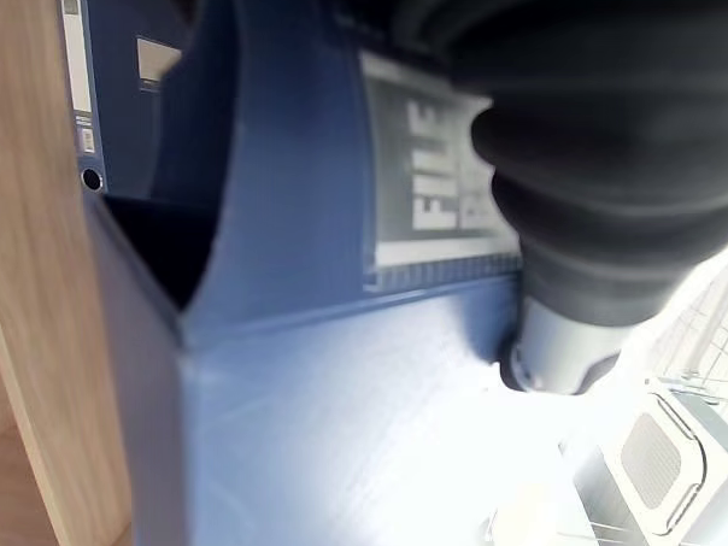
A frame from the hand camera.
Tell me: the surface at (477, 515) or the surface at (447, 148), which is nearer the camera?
The surface at (447, 148)
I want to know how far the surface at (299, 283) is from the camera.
7.0cm
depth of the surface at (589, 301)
7.0cm
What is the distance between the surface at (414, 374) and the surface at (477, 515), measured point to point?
10.1cm
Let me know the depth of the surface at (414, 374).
9.2cm
